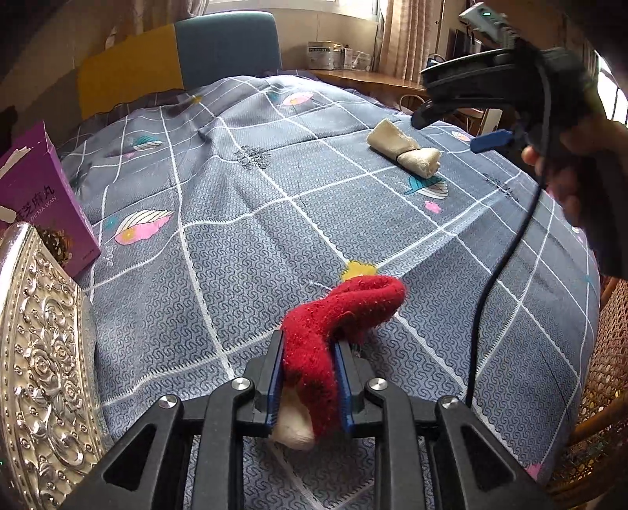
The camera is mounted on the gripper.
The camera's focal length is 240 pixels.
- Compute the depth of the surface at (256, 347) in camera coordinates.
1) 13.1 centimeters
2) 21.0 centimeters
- 1
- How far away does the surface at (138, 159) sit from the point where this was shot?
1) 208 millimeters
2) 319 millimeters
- 2
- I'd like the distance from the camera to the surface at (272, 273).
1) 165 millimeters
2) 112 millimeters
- 1
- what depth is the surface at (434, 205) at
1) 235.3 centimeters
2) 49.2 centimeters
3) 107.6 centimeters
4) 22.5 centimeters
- 4
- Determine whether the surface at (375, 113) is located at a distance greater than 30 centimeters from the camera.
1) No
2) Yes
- 2
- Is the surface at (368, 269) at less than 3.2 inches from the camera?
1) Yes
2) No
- 2
